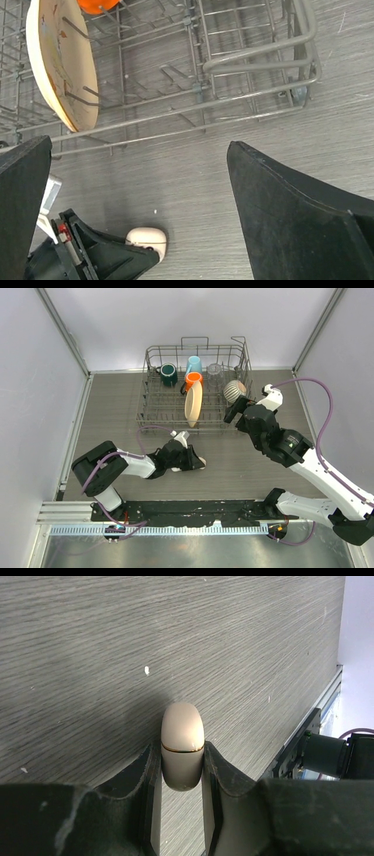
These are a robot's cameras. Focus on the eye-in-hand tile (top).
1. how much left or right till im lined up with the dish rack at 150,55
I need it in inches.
Probably 0.5 inches right.
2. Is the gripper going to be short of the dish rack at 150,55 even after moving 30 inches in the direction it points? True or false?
False
